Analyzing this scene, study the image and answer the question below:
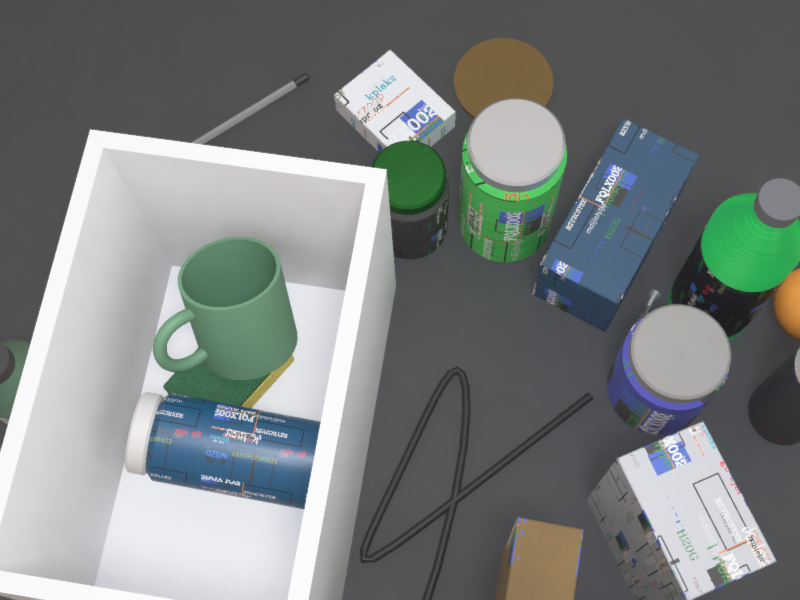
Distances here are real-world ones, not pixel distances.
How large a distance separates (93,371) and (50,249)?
0.21 m

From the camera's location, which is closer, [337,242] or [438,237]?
[337,242]

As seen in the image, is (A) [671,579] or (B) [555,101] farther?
(B) [555,101]

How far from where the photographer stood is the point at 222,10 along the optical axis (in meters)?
1.06

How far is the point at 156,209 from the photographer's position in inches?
33.69

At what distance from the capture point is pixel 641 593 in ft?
2.76

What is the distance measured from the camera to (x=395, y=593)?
88.0cm

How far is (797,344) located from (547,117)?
28.9 cm

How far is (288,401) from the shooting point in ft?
3.05

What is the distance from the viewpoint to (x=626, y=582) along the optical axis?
2.878 ft

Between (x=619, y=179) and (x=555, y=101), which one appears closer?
(x=619, y=179)

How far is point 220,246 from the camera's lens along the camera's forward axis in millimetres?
868

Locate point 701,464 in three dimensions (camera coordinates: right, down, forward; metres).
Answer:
(0.195, 0.106, 0.748)

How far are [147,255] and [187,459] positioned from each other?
0.561 ft

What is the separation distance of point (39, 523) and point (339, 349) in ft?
0.75

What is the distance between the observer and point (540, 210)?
0.88m

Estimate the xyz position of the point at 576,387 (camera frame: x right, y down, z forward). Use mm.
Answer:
(142, 70, 930)

